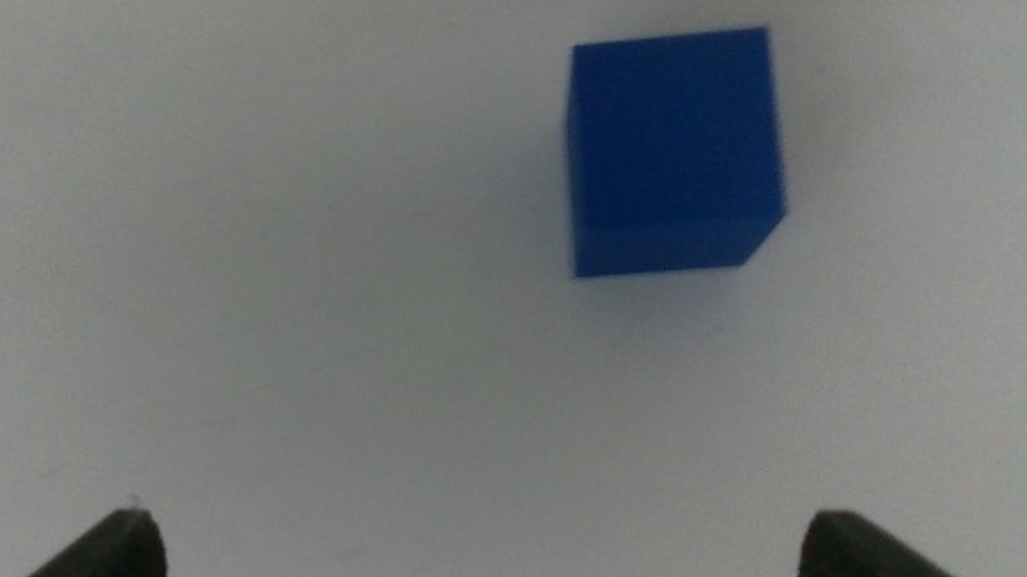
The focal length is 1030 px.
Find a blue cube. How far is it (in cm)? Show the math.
Pixel: (673, 153)
Opposite edges: (570, 160), (778, 144)
Apparent span = √((778 - 570)² + (160 - 144)²) = 209 px
Real span ≈ 5.1 cm
Depth = focal length · real span / apparent span = 1030 · 5.1 / 209 = 25.1 cm
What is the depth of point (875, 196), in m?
0.31
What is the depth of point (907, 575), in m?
0.10
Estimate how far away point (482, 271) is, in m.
0.31
